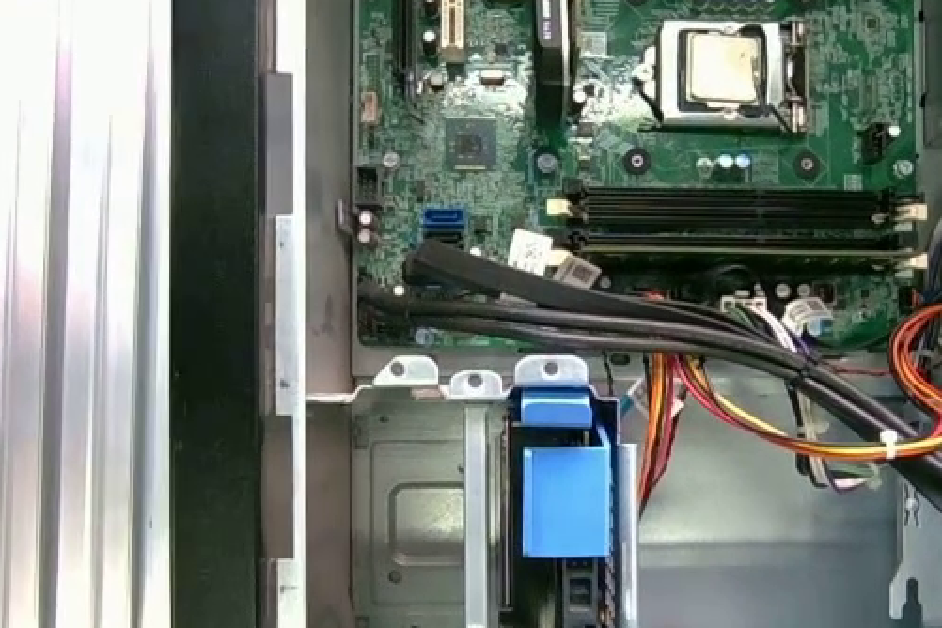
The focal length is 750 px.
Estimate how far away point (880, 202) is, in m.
0.318
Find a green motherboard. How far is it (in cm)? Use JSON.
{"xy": [452, 138], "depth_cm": 31.9}
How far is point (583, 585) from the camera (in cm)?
18.4
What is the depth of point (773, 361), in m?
0.263
